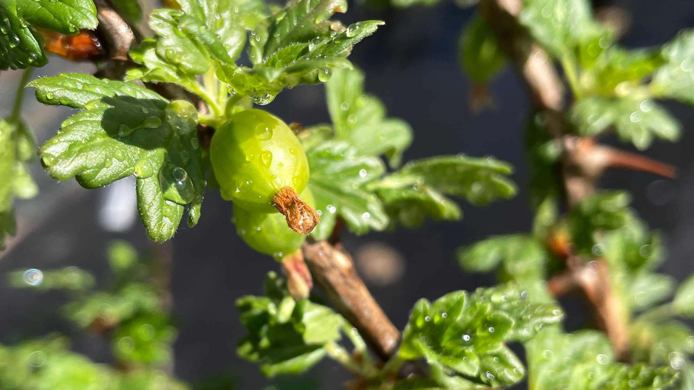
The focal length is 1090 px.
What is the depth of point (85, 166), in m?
0.108
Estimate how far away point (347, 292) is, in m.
0.126
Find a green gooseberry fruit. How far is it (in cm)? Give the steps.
Pixel: (263, 167)
Edges: (226, 119), (311, 231)
Span in pixels = sqrt((311 - 226)**2 + (231 - 119)**2) = 141 px
Physical span ~ 1.4 cm
Distance = focal length * physical span / span in pixels = 1090 * 1.4 / 141 = 10.8 cm
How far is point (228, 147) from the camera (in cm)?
11.0
